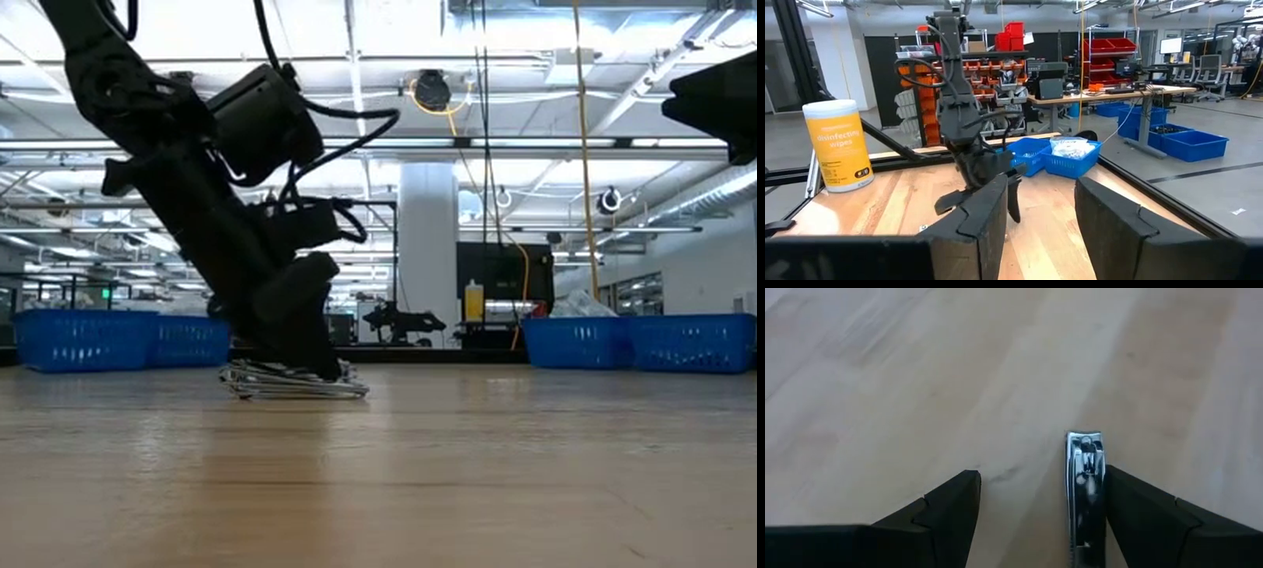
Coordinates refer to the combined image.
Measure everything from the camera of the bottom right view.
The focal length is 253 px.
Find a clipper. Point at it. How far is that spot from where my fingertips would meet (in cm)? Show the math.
Where the fingertips would meet: at (1039, 474), depth ≈ 11.0 cm
Clipper: at (1084, 492), depth ≈ 9.9 cm
Ahead = object depth − fingertip depth = 9.9 − 11.0 = -1.1 cm
Right of the fingertips ≈ 1.7 cm
Down from the fingertips ≈ 0.5 cm
Distance = √(ahead² + right² + down²) = √((-1.1)² + 1.7² + 0.5²) = 2.1 cm
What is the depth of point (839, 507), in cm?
10.7
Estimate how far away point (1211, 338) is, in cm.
12.3
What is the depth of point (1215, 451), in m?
0.108
